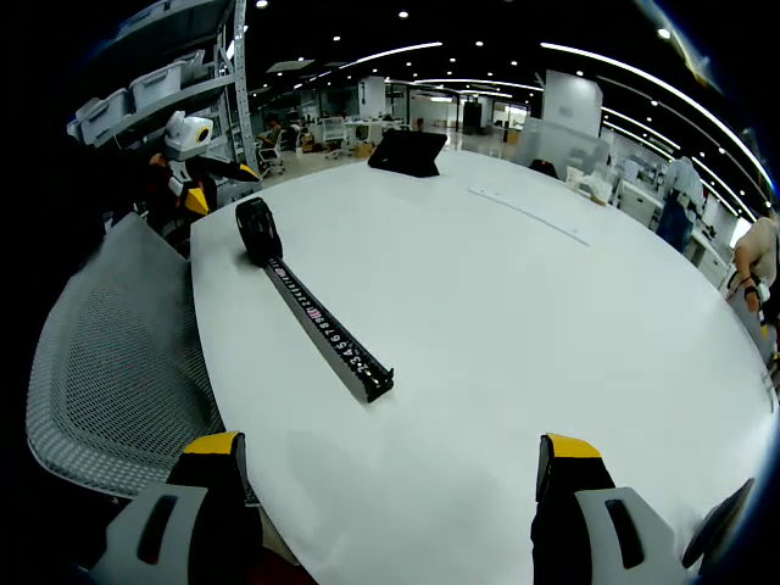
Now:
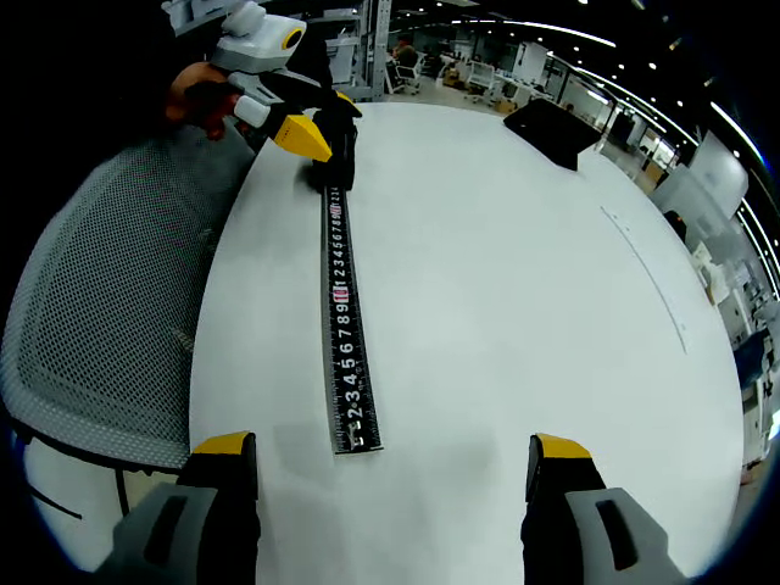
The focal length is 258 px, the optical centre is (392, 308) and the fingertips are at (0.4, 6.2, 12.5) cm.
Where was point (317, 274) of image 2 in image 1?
[288, 311]
